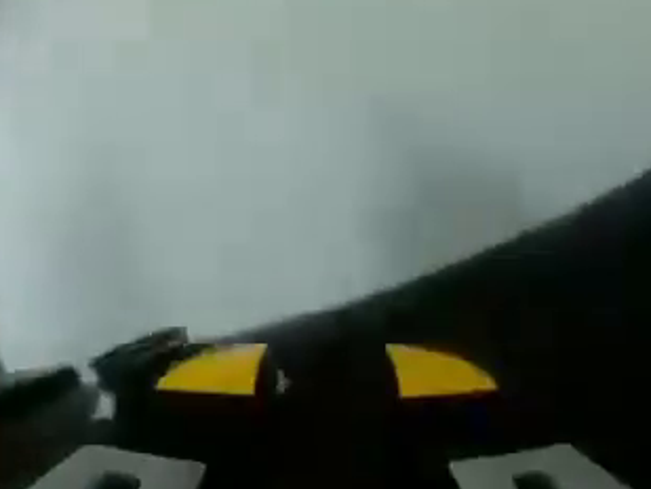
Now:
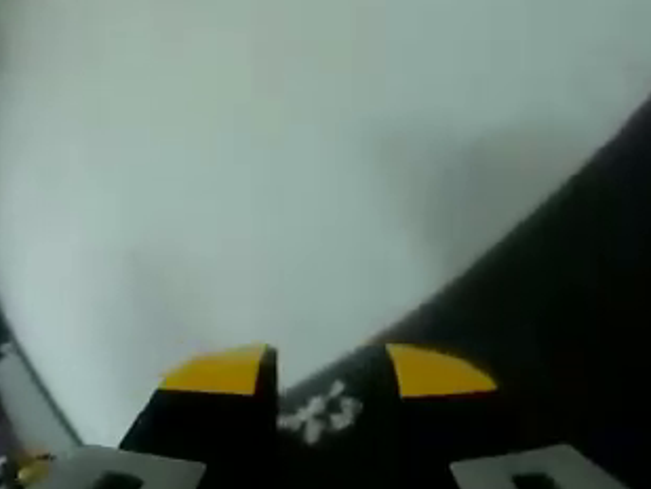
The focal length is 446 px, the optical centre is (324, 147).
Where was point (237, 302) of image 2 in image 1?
[183, 240]
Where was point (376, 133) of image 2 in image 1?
[374, 119]
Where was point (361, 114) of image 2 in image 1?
[366, 96]
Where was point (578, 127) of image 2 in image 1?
[570, 177]
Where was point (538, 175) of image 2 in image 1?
[517, 210]
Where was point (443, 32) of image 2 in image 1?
[472, 44]
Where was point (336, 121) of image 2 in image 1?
[339, 94]
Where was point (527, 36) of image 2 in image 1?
[551, 76]
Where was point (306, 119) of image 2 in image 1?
[310, 83]
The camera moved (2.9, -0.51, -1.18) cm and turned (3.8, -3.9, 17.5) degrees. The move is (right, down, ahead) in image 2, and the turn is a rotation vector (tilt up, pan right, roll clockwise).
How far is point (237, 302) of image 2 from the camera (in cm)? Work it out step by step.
Match in image 1: (183, 240)
Lens distortion: too large to triangulate
Estimated depth ≈ 85.7 cm
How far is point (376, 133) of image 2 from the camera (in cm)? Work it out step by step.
Match in image 1: (374, 119)
Lens distortion: small
Without the rotation = (374, 119) rotated by (-3.8, 3.9, -17.5) degrees = (398, 130)
Disparity in x = 398 − 376 = 22 px
Pixels from centre = 398 − 324 = 74 px
Depth = (focal length × move right − pixels from centre × move ahead) ÷ disparity = (446 × 2.9 − 74 × (-1.18)) ÷ 22 = (1293.4 − (-87.32)) ÷ 22 = 1380.72 ÷ 22 = 62.8 cm
